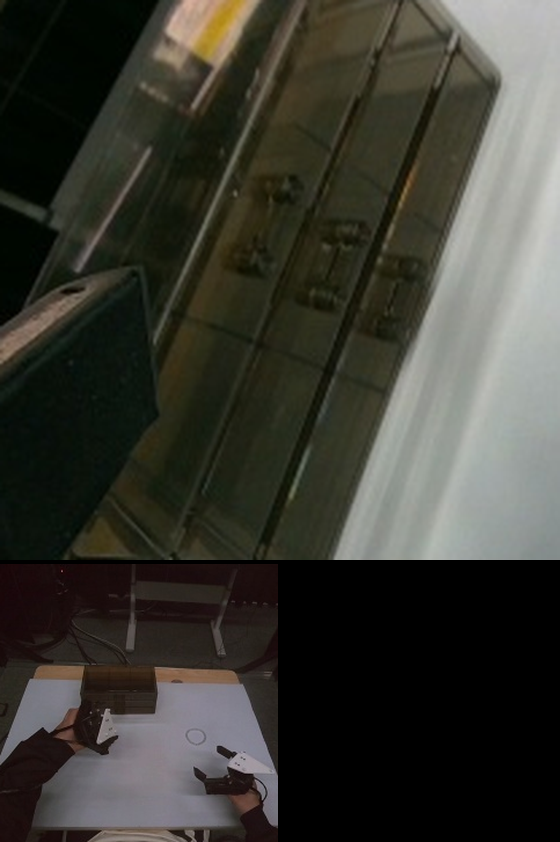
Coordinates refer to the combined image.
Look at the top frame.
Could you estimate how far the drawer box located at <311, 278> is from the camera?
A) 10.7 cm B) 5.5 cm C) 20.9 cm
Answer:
C) 20.9 cm
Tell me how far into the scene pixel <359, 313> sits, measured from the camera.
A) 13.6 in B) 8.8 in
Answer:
B) 8.8 in
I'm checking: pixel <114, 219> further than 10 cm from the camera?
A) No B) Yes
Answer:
B) Yes
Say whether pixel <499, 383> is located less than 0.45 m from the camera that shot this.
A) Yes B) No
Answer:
A) Yes
